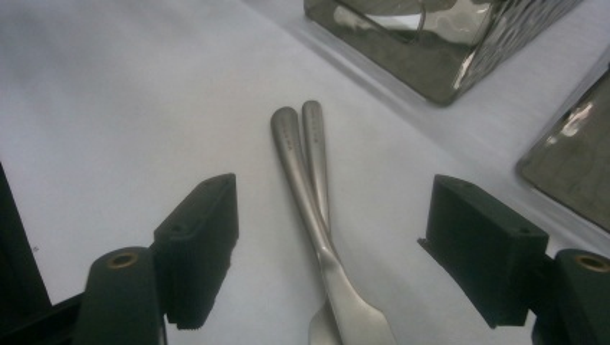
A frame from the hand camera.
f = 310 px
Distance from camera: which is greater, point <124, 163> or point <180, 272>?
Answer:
point <124, 163>
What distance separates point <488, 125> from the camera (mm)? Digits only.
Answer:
203
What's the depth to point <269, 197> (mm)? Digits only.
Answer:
182
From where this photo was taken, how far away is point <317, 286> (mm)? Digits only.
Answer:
156
